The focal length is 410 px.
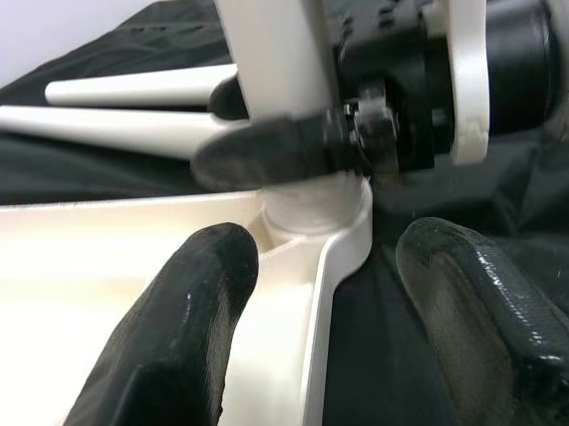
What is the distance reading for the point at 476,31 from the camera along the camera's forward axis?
11.7 cm

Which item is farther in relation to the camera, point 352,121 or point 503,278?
point 352,121

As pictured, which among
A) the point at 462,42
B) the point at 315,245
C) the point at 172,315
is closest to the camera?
the point at 172,315

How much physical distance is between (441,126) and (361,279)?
112mm

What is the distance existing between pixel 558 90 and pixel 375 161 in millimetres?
62

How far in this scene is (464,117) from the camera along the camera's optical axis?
0.417 ft

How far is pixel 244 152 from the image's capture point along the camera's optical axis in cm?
15.0

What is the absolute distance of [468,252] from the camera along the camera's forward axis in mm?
71

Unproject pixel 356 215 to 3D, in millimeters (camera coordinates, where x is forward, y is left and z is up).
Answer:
(203, -36, -1)

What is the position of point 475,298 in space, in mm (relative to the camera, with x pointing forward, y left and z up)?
(64, -31, -14)

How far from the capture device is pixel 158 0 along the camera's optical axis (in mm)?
862

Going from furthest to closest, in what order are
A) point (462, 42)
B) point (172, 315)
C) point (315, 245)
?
point (315, 245) → point (462, 42) → point (172, 315)

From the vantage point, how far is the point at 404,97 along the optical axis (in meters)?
0.134

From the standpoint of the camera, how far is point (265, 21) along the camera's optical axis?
145 millimetres

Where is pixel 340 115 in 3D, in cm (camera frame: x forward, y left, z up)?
(14.1, -2.0, 3.4)

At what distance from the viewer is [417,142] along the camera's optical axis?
141 mm

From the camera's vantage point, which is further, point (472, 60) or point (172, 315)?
point (472, 60)

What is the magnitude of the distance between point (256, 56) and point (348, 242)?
9.9cm

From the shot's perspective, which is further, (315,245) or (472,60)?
(315,245)

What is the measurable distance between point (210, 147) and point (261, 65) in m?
0.038

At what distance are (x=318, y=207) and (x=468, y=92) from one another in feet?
0.276

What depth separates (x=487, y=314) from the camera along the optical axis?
2.41 inches

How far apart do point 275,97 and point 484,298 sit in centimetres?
11.5
